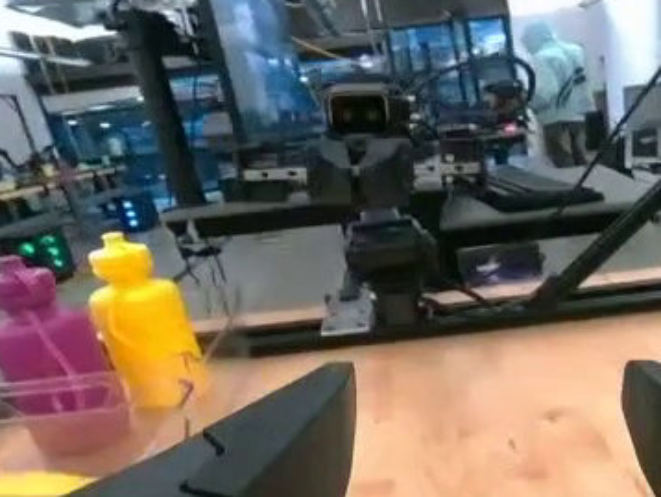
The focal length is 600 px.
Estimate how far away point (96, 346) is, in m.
0.56
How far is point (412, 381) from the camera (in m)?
0.63
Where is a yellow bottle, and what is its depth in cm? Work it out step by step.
Position in the image: (137, 305)
Opposite edges: (103, 237), (180, 398)
Size in the image = sqrt((180 - 103)**2 + (398 - 237)**2) = 178 px
Physical size ~ 17.8 cm
Distance = focal length * physical size / size in the image = 600 * 17.8 / 178 = 60.0 cm
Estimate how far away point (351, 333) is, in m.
0.74
